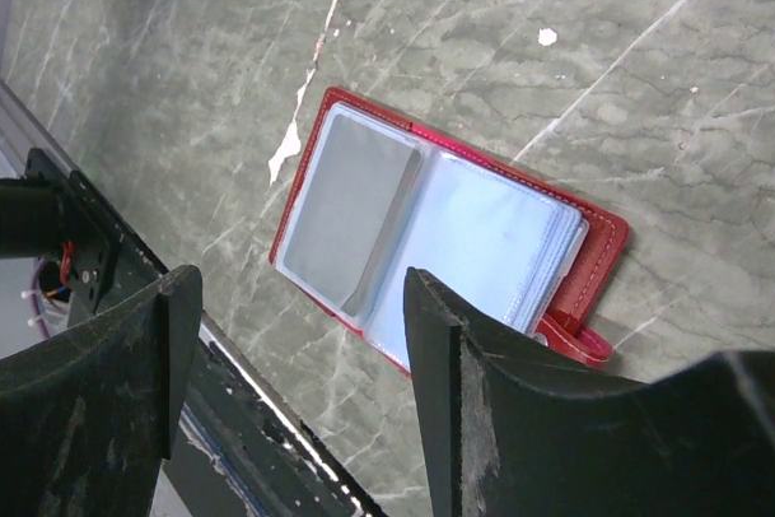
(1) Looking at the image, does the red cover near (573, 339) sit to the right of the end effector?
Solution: Yes
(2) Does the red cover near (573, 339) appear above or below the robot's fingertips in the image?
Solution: Below
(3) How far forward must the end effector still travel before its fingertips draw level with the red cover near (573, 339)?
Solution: 0.5cm
